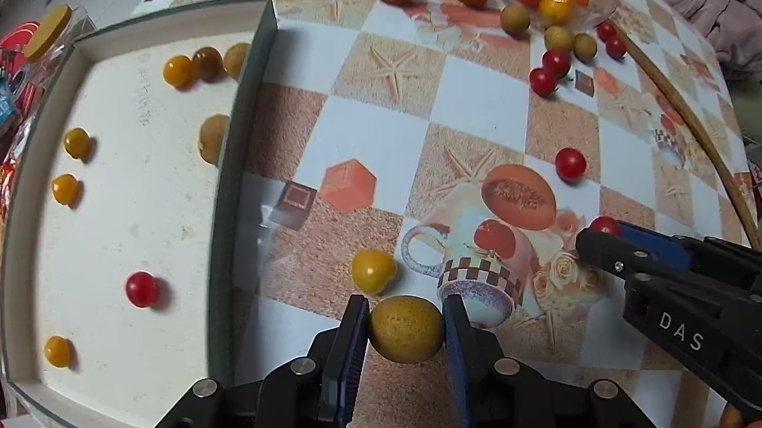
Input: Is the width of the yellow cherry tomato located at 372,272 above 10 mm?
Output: Yep.
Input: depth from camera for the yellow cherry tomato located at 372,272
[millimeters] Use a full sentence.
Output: Along the camera's viewing axis, the yellow cherry tomato located at 372,272 is 155 mm out.
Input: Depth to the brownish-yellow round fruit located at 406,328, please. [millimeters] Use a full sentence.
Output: The depth at the brownish-yellow round fruit located at 406,328 is 107 mm.
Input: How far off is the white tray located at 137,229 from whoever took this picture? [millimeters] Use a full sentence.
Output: From the lens, the white tray located at 137,229 is about 151 mm away.
